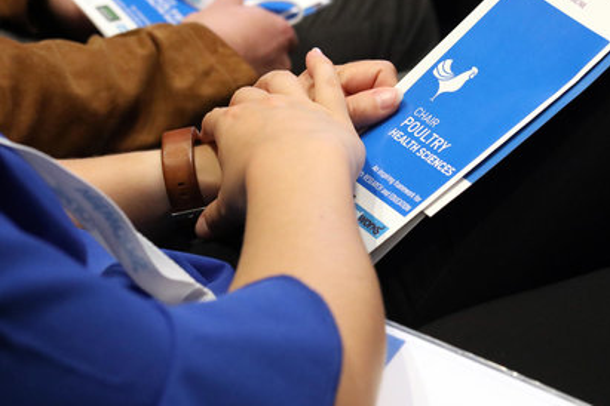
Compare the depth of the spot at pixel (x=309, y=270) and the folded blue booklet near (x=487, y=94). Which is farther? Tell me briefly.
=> the folded blue booklet near (x=487, y=94)
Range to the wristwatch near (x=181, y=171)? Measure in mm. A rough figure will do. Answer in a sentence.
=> It's 681 mm away.
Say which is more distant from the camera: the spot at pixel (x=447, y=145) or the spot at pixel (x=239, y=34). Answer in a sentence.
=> The spot at pixel (x=239, y=34) lies farther out.
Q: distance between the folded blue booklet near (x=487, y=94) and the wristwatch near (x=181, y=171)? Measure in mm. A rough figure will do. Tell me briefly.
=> ~188 mm
